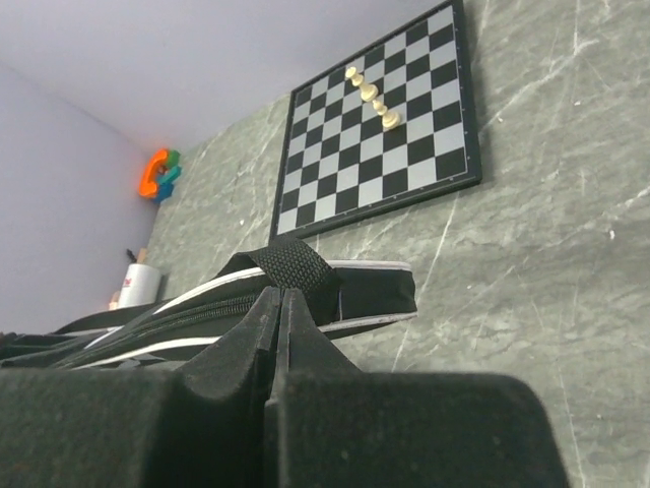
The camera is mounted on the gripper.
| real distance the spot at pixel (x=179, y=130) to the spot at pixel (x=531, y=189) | 78.3 cm |
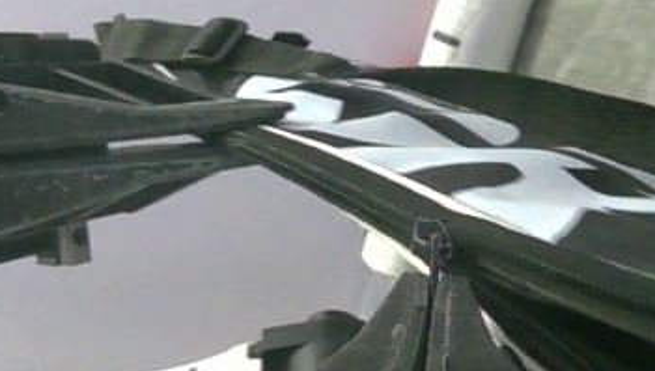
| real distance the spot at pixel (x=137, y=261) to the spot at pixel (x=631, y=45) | 49.3 cm |
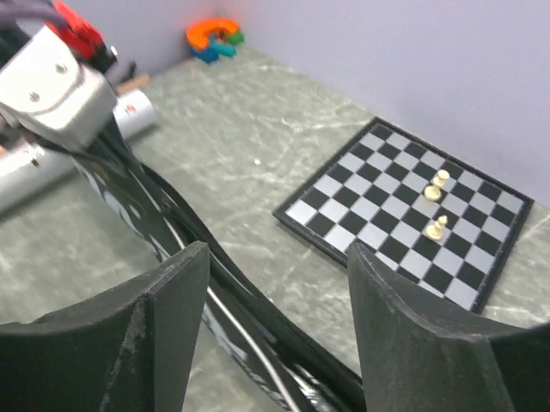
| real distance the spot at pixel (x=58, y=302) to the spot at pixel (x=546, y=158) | 75.7 cm |
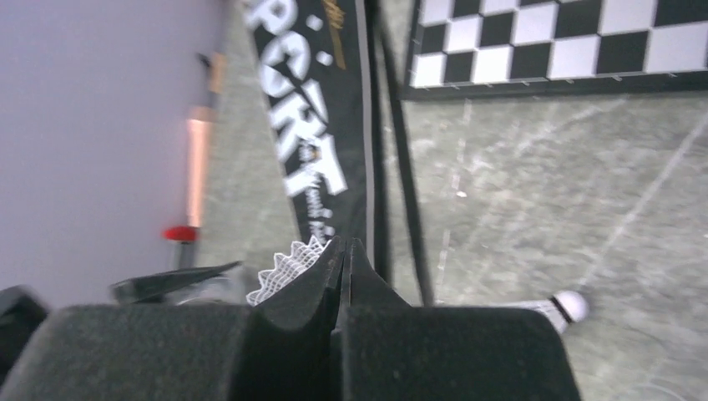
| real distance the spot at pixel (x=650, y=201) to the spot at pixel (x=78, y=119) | 75.0 cm |
